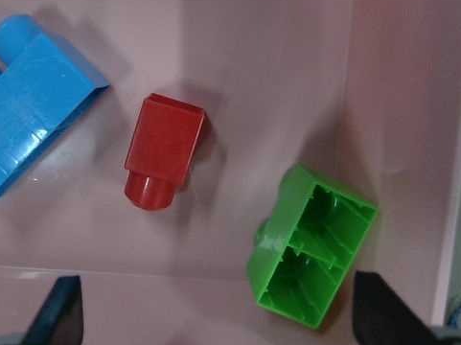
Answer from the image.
By how much, and which way, is the blue block at (19,108) off to the side of the gripper? The left-right offset of the blue block at (19,108) with respect to the end effector is 92 millimeters left.
what depth is the blue block at (19,108) at In camera coordinates, the blue block at (19,108) has a depth of 220 millimeters.
If I'm the end effector, what's the offset to the red block at (166,133) from my fingertips? To bring the fingertips to the red block at (166,133), the gripper must move 20 millimeters left, 46 millimeters up and 64 millimeters forward.
How far forward is the green block at (309,242), measured from the fingertips along where the gripper points? The remaining forward travel before the fingers are even with the green block at (309,242) is 47 millimeters.
To center the gripper on the green block at (309,242), go left or right? Relative to the gripper, the green block at (309,242) is on the right.
